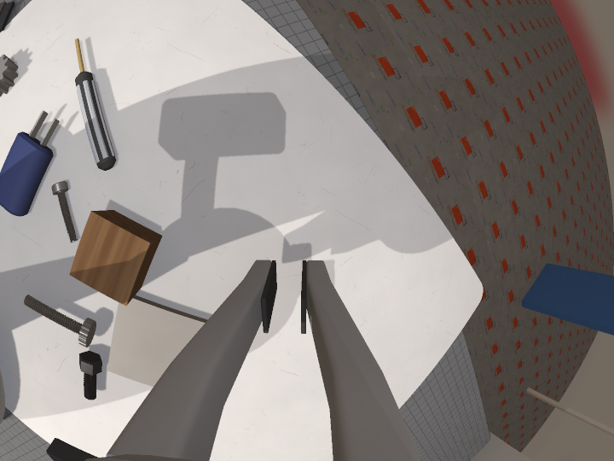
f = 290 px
<question>is the block at (114, 254) left of the jaws
(Y/N)</question>
<answer>Y</answer>
<question>Q: how far are the fingertips from the tile at (148, 339)?</question>
<answer>about 10.2 cm</answer>
<question>Do you need to move left to be aligned with the point at (267, 95)? (Y/N)</question>
<answer>Y</answer>
<question>Do I correct left or right to get aligned with the bolt at (63, 201)?</question>
<answer>left</answer>
<question>Hey, is the bolt at (89, 370) within 11 cm of your fingertips right now? (Y/N)</question>
<answer>N</answer>
